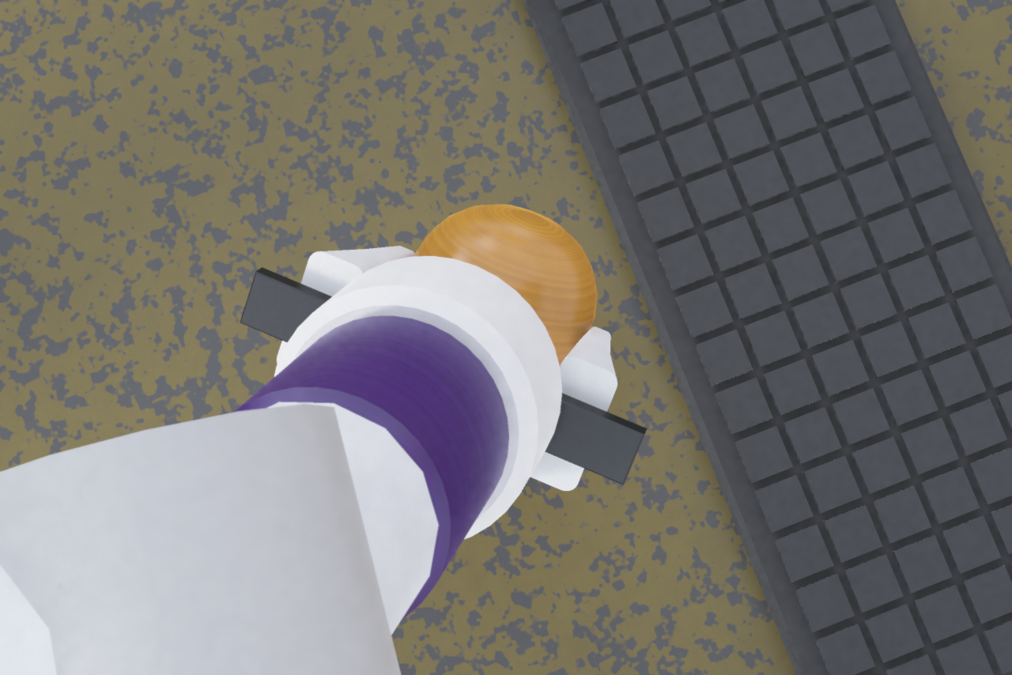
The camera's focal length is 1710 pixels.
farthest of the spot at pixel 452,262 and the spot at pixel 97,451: The spot at pixel 452,262
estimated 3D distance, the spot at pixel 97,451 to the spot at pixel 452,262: 18.7 centimeters
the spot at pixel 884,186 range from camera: 63.3 centimeters
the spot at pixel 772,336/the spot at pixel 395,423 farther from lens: The spot at pixel 772,336
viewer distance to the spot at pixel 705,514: 63.3 centimeters
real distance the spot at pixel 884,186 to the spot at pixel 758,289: 6.1 centimeters
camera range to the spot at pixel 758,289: 62.8 centimeters
